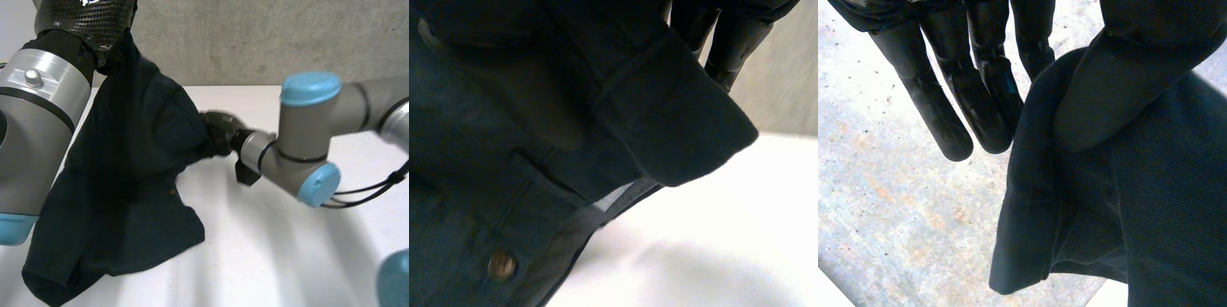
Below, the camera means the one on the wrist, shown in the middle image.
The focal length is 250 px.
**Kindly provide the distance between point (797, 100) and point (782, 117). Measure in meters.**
Best guess: 0.042 meters.

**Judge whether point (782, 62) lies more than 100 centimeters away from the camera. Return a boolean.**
False

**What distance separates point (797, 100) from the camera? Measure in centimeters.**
Its depth is about 49.8 centimeters.

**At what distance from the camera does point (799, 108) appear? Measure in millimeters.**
Approximately 499 millimeters.

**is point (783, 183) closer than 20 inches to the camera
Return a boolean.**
True

